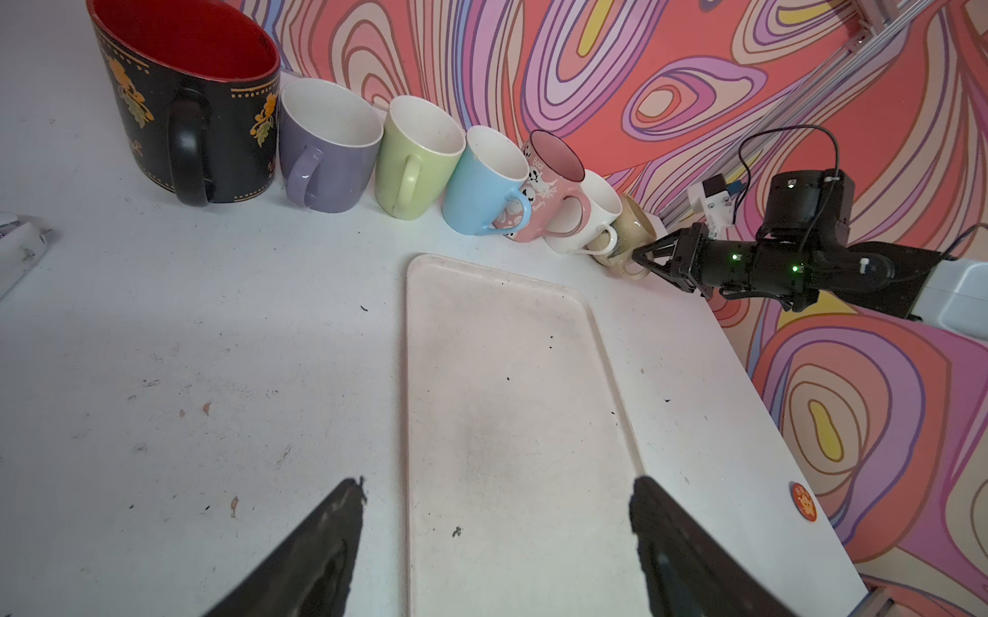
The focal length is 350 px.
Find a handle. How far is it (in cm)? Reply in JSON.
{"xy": [303, 168], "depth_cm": 28.5}
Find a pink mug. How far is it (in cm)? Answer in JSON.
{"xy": [557, 172], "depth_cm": 44.2}
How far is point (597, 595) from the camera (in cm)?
29.9
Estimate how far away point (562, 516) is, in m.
0.320
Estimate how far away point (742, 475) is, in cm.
49.1
